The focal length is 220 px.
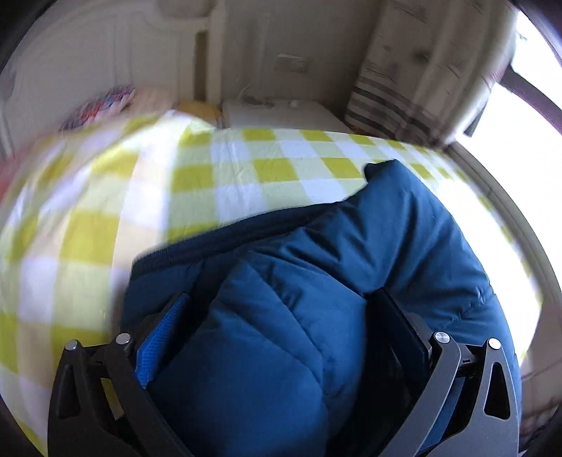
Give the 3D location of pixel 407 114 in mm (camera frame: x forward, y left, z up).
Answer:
(667, -503, 470)

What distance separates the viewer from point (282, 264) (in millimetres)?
94

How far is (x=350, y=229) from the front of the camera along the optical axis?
11.1 cm

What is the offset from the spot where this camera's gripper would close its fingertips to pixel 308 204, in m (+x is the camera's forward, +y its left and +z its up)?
(0.139, -0.033, 0.070)

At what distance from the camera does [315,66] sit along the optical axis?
875mm

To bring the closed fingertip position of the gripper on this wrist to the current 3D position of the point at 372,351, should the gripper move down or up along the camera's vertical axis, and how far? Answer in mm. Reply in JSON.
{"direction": "down", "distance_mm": 23}

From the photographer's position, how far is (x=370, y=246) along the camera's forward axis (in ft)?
0.360

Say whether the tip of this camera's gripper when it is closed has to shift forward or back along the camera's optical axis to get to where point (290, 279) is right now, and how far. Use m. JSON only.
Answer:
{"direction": "back", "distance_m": 0.041}

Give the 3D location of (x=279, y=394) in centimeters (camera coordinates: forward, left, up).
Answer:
(5.6, 0.1, -5.2)

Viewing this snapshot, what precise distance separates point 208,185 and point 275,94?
0.954 m

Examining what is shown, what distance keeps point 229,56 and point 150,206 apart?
0.945m

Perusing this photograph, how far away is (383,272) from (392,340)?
0.040 meters

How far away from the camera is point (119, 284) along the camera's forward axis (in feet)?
0.467

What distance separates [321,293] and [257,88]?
43.73 inches

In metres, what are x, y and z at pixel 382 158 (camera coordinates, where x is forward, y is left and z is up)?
(0.404, -0.212, 0.155)

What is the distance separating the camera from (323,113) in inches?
36.04

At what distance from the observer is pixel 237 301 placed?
0.270ft

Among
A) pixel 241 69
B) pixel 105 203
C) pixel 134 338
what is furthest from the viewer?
pixel 241 69

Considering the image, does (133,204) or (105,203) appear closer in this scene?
(105,203)

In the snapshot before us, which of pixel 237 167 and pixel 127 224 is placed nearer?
pixel 127 224

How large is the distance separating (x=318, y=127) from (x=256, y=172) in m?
0.629

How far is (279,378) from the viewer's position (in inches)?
2.40

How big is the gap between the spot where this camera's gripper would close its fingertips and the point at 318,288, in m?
0.043

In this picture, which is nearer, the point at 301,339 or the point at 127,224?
the point at 301,339

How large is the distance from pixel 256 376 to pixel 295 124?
2.816 feet

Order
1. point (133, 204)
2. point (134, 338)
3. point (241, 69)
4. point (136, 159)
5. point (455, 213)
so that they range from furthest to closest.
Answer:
point (241, 69) > point (455, 213) > point (136, 159) > point (133, 204) > point (134, 338)

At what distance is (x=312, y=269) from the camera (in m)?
0.098
